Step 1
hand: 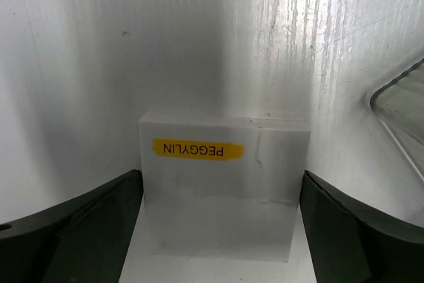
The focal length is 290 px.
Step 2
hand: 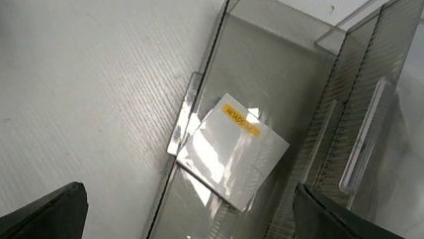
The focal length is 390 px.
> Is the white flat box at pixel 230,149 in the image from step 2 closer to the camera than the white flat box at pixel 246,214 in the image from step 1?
no
